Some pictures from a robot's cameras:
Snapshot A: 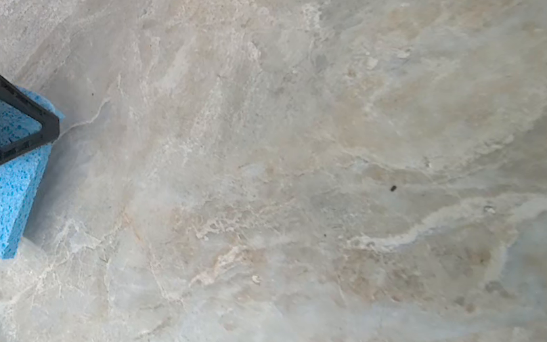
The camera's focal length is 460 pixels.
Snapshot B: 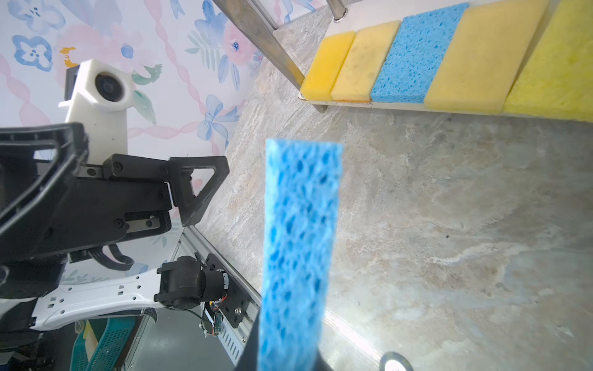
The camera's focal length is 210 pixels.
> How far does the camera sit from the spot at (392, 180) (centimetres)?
33.0 centimeters
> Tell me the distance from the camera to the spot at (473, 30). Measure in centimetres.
23.8 centimeters
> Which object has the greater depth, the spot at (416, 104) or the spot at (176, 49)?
the spot at (176, 49)
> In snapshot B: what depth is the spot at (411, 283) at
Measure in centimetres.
27.5 centimeters
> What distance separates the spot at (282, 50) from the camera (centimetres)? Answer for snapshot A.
32.6 centimeters
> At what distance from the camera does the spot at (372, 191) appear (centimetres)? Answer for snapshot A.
29.0 centimeters
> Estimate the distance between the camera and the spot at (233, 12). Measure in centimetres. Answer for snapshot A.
34.4 centimeters
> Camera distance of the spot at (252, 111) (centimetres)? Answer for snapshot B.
67.7 centimeters
